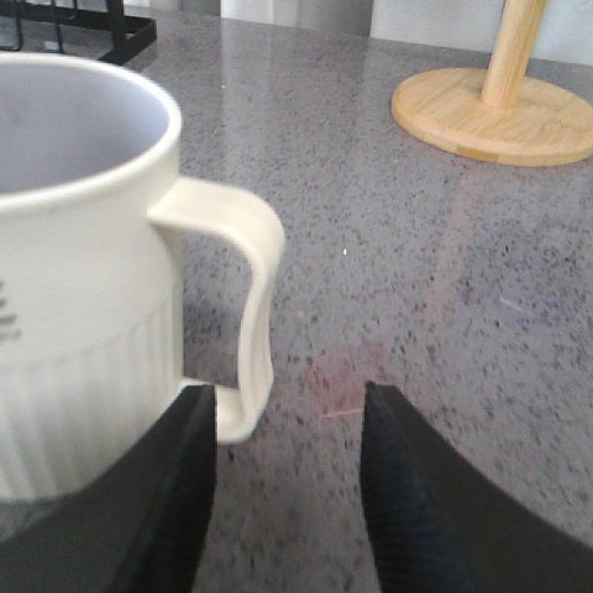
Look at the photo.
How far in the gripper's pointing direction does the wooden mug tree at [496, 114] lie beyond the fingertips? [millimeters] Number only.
299
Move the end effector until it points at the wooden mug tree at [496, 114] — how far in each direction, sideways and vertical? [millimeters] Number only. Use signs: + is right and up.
(126, 35)
